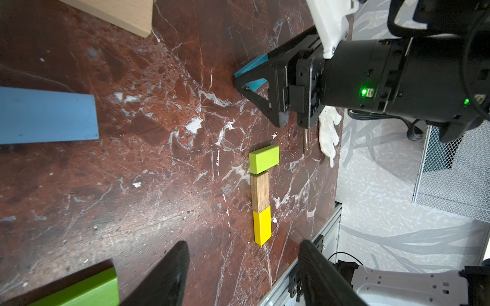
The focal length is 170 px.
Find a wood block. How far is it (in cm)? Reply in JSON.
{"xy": [259, 180], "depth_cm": 26.5}
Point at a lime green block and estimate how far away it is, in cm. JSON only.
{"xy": [264, 157], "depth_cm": 26.6}
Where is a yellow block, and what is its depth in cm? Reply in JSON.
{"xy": [262, 228], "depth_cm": 29.0}
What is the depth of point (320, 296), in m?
0.072
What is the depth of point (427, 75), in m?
0.121
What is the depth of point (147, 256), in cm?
17.3
